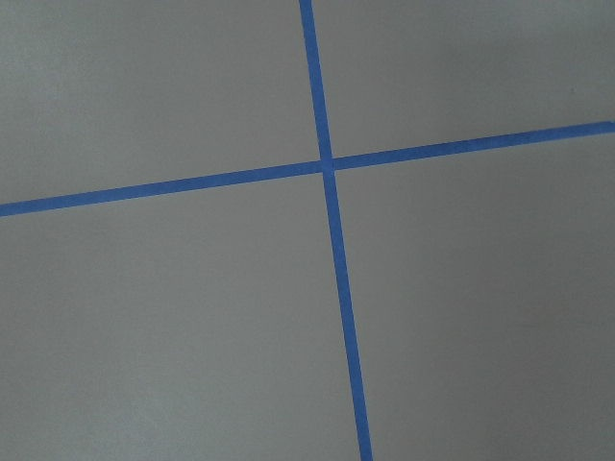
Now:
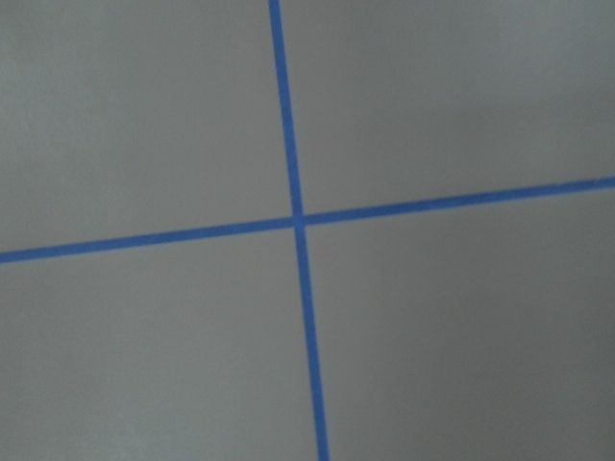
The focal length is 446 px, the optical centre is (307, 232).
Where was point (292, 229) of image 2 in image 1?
[320, 173]
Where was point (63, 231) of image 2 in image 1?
[70, 181]
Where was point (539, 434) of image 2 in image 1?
[585, 388]
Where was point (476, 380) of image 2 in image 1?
[519, 333]
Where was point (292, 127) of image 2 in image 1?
[319, 61]
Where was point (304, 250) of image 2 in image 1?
[333, 197]
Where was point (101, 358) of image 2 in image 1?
[116, 317]
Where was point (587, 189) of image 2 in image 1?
out of view
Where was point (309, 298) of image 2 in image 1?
[340, 249]
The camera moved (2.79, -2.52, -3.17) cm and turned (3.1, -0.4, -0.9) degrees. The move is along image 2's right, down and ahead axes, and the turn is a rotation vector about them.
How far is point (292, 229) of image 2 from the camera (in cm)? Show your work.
In image 1: (320, 173)
Lens distortion: small
Without the rotation = (320, 173) rotated by (-3.1, 0.4, 0.9) degrees = (324, 198)
Disparity in x = 324 − 292 = 32 px
Pixels from centre = 324 − 307 = 17 px
Depth = (focal length × move right − pixels from centre × move ahead) ÷ disparity = (446 × 2.79 − 17 × (-3.17)) ÷ 32 = (1244.34 − (-53.89)) ÷ 32 = 1298.23 ÷ 32 = 40.6 cm
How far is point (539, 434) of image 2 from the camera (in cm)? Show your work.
In image 1: (585, 388)
Lens distortion: small
Without the rotation = (585, 388) rotated by (-3.1, 0.4, 0.9) degrees = (593, 421)
Disparity in x = 593 − 539 = 54 px
Pixels from centre = 593 − 307 = 286 px
Depth = (focal length × move right − pixels from centre × move ahead) ÷ disparity = (446 × 2.79 − 286 × (-3.17)) ÷ 54 = (1244.34 − (-906.62)) ÷ 54 = 2150.96 ÷ 54 = 39.8 cm
